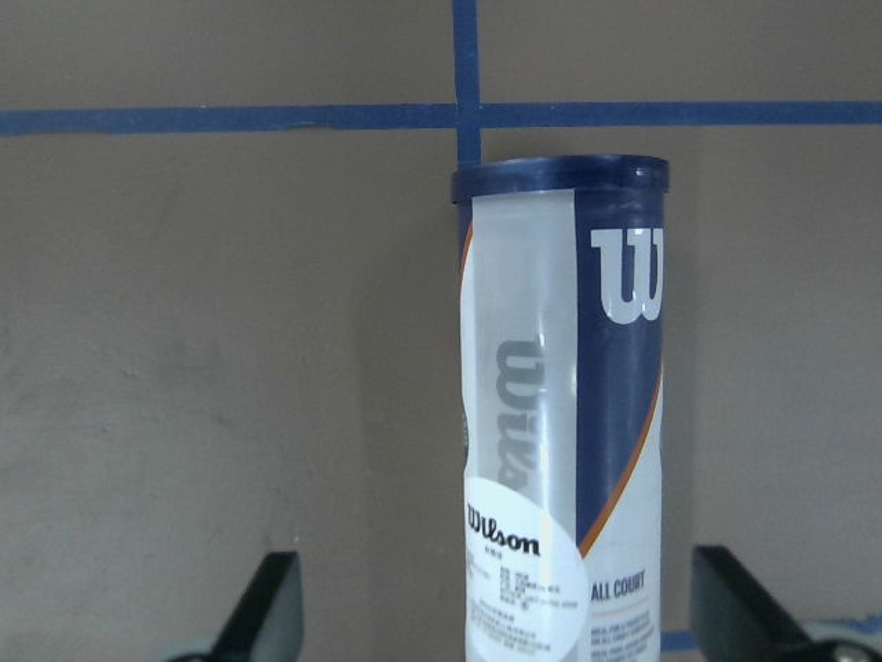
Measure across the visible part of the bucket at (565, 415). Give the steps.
Real size ≈ 6.8 cm
Edges: (463, 408), (662, 408)
Apparent size = 662 - 463 = 199 px
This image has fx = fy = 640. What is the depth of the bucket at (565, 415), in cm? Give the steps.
Depth = focal length · real size / apparent size = 640 · 6.8 / 199 = 21.9 cm
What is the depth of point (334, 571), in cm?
28.3
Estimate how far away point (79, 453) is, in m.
0.268
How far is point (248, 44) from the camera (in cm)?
25.5
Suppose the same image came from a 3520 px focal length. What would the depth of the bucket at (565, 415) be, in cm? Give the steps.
Depth = focal length · real size / apparent size = 3520 · 6.8 / 199 = 120.3 cm
